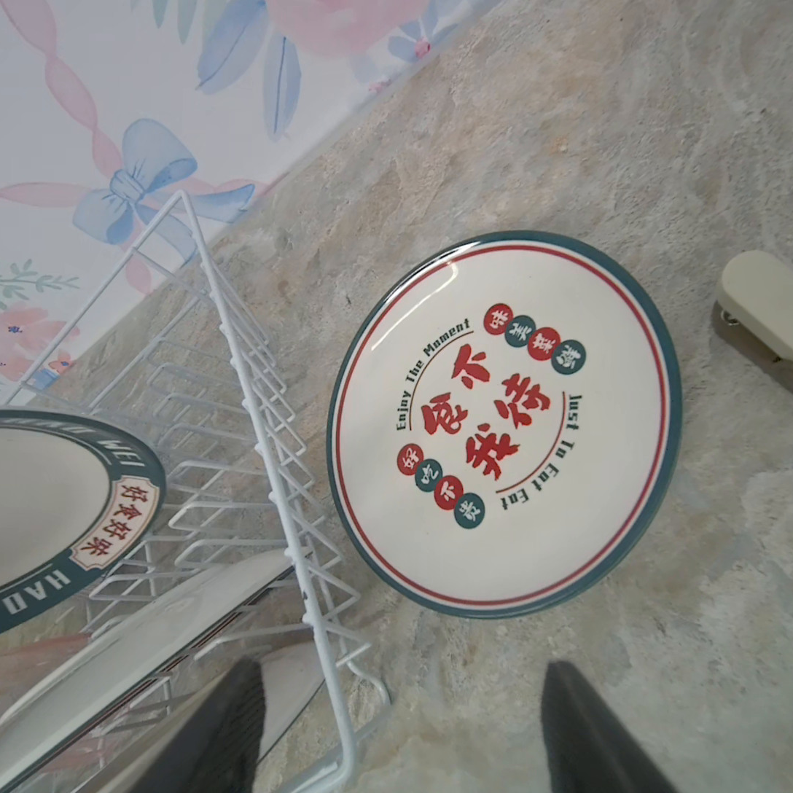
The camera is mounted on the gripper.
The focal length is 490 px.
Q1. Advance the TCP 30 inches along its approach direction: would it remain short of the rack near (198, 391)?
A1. No.

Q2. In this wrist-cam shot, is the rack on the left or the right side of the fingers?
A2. Left.

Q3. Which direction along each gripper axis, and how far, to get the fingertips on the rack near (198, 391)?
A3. Left: 7.1 inches, down: 4.0 inches, forward: 13.7 inches.

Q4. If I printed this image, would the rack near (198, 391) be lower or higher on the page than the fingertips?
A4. Higher.

